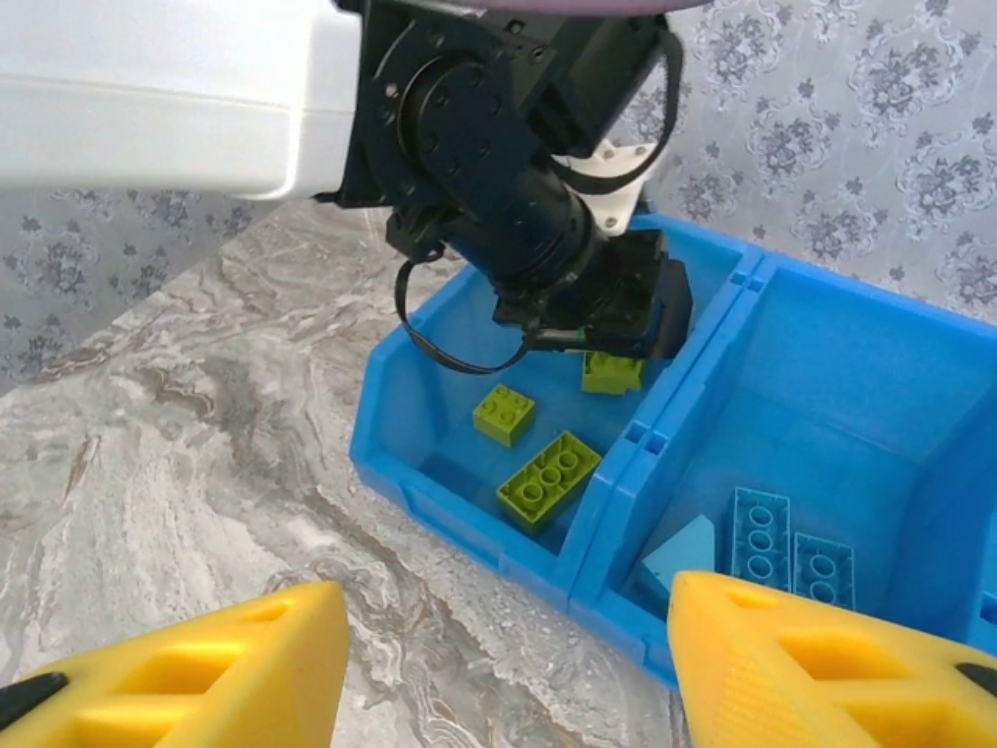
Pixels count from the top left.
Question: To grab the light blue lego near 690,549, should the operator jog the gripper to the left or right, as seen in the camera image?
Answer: Right

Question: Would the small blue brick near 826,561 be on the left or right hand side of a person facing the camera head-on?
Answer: Left

